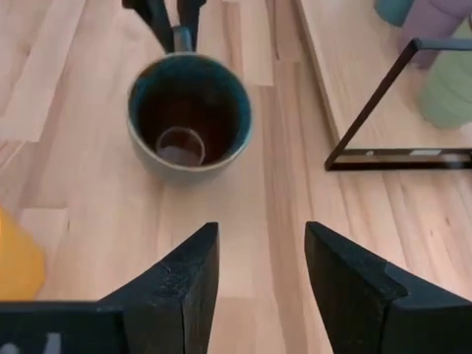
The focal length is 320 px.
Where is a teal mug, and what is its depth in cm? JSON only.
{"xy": [189, 122], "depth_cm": 31.7}
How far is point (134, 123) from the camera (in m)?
0.246
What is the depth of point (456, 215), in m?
0.367
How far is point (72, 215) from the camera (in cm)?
31.4
